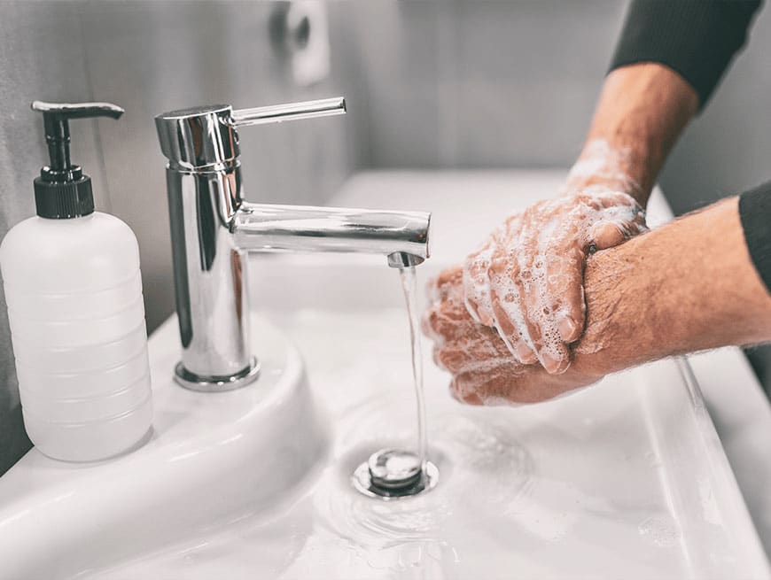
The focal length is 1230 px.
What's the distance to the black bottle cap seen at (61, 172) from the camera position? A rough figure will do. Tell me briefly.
I'd say 668 mm.

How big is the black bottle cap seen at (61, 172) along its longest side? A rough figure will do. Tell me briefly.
I'd put the black bottle cap seen at (61, 172) at 63 mm.

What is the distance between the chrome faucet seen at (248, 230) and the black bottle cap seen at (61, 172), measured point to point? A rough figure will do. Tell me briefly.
127 mm

